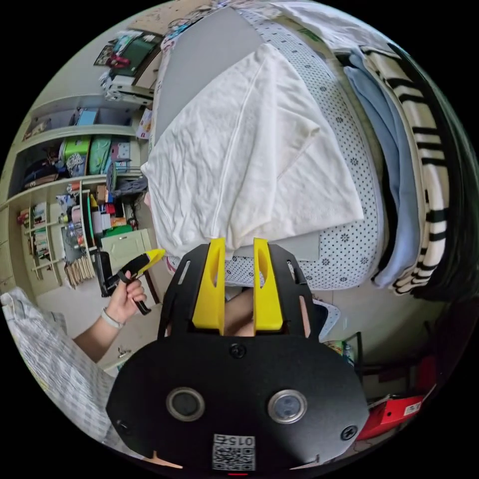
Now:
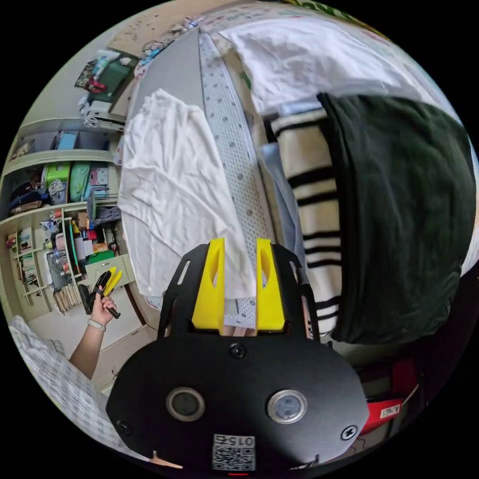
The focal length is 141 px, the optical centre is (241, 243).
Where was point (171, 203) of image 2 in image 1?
[225, 134]
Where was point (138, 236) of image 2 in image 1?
[165, 189]
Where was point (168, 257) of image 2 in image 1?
[210, 212]
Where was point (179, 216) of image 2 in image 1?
[239, 148]
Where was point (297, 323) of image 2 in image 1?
on the gripper
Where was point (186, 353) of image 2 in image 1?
on the gripper
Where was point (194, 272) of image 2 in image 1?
on the gripper
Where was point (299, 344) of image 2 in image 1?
on the gripper
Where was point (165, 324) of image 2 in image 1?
on the gripper
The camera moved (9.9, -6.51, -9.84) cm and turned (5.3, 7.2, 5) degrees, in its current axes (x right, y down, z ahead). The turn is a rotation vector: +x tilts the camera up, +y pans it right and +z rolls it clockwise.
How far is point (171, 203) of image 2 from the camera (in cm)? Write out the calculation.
Match in image 1: (225, 134)
Lens distortion: too large to triangulate
Estimated depth ~ 30.4 cm
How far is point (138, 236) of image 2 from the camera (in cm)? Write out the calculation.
Match in image 1: (165, 189)
Lens distortion: too large to triangulate
Estimated depth ~ 39.8 cm
